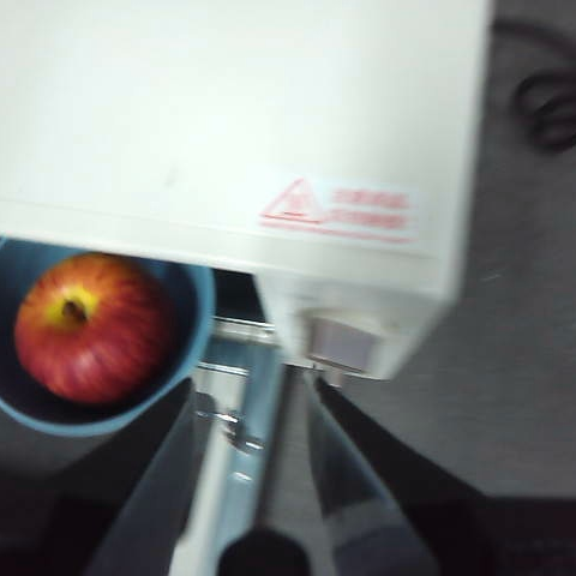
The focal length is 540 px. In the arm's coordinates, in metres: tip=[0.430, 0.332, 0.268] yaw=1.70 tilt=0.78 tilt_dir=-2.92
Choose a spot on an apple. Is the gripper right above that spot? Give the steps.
Apple: at (95, 318)
Going straight down, the gripper lands at: (284, 470)
Gap right in the picture ≈ -0.081 m
Gap up in the picture ≈ 0.054 m
Picture right, in the arm's axes = (cos(yaw), sin(yaw)) = (cos(1.70), sin(1.70)) = (-0.129, 0.992)
Picture up, in the arm's axes = (-sin(yaw), cos(yaw)) = (-0.992, -0.129)
Move = gap right · picture right + gap up · picture up = -0.081 · (-0.129, 0.992) + 0.054 · (-0.992, -0.129) = (-0.043, -0.087) m
Goal = tip + move = (0.430, 0.332) + (-0.043, -0.087) = (0.387, 0.245) m
Distance to move = √((-0.043)² + (-0.087)²) = 0.097 m
Lined up (within 0.02 m)? 0.097 ≥ 0.02, so no
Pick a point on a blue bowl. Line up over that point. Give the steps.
Blue bowl: at (12, 267)
Going straight down, the gripper lands at: (284, 470)
Gap right in the picture ≈ -0.133 m
Gap up in the picture ≈ 0.087 m
Picture right, in the arm's axes = (cos(yaw), sin(yaw)) = (cos(1.70), sin(1.70)) = (-0.129, 0.992)
Picture up, in the arm's axes = (-sin(yaw), cos(yaw)) = (-0.992, -0.129)
Move = gap right · picture right + gap up · picture up = -0.133 · (-0.129, 0.992) + 0.087 · (-0.992, -0.129) = (-0.069, -0.143) m
Goal = tip + move = (0.430, 0.332) + (-0.069, -0.143) = (0.361, 0.189) m
Distance to move = √((-0.069)² + (-0.143)²) = 0.159 m
Lined up before the move (within 0.02 m)? 0.159 ≥ 0.02, so no
